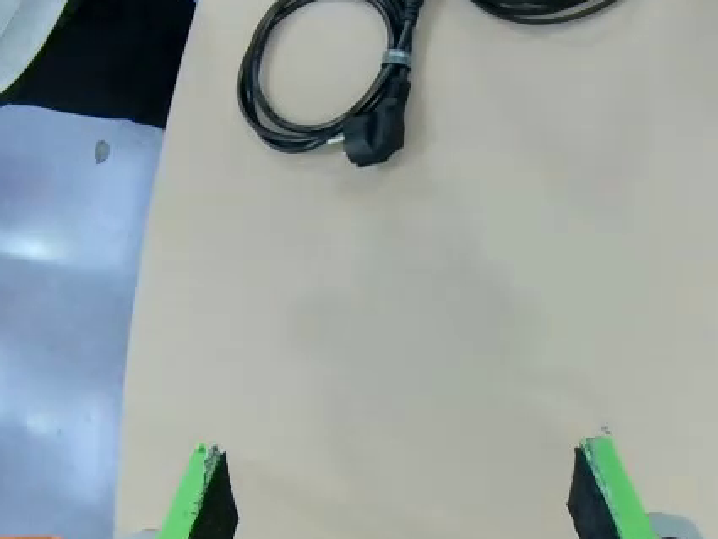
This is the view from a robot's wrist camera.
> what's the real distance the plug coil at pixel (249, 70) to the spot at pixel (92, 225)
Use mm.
The real-world distance between the plug coil at pixel (249, 70) and the spot at pixel (92, 225) is approximately 1634 millimetres.
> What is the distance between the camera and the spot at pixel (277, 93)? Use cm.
From where the picture was taken, the spot at pixel (277, 93) is about 49.3 centimetres away.
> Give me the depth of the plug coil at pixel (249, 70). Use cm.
From the viewpoint of this photo, the plug coil at pixel (249, 70) is 49.7 centimetres away.
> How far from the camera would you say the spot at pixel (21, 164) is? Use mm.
Looking through the camera, the spot at pixel (21, 164) is about 2184 millimetres away.
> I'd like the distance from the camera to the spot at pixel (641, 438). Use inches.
The spot at pixel (641, 438) is at a depth of 13.5 inches.
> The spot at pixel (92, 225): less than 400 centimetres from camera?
yes
